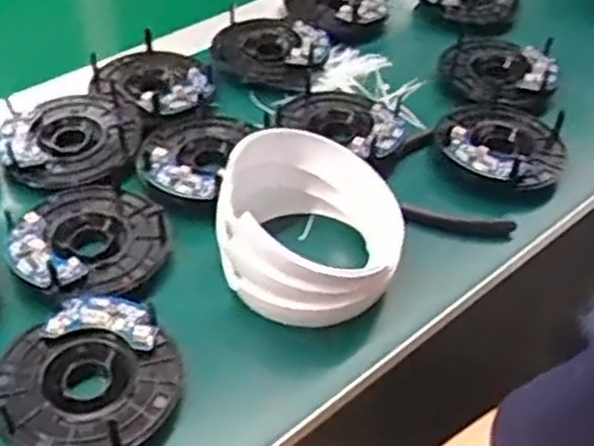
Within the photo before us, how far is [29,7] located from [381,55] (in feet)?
2.416

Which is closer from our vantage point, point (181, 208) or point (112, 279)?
point (112, 279)

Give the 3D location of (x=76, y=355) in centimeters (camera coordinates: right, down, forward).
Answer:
(-12.7, 7.6, 45.4)

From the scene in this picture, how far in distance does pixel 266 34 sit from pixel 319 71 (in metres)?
0.063

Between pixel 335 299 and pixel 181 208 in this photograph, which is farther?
pixel 181 208

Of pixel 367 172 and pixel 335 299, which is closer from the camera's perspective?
pixel 335 299

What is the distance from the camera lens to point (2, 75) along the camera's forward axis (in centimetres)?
133.3

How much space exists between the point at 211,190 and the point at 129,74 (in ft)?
0.573

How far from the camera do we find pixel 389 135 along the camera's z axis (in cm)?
61.4

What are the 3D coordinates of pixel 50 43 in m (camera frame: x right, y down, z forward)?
(-0.412, -0.299, 1.315)

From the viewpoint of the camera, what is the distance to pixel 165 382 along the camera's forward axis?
17.49 inches

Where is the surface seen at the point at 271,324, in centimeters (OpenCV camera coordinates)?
(-1.6, 6.4, 49.8)

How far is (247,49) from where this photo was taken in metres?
0.711

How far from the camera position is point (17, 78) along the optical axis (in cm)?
134.3

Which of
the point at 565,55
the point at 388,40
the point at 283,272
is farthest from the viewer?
the point at 565,55

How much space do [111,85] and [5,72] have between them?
778 mm

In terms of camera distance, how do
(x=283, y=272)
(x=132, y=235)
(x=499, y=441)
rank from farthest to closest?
(x=132, y=235) → (x=283, y=272) → (x=499, y=441)

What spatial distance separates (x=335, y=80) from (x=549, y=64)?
194 millimetres

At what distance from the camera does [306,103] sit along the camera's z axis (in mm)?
657

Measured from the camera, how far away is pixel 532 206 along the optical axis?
599 millimetres

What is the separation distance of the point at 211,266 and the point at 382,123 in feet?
0.641

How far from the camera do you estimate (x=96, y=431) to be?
0.417m

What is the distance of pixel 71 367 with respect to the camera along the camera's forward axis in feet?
1.489
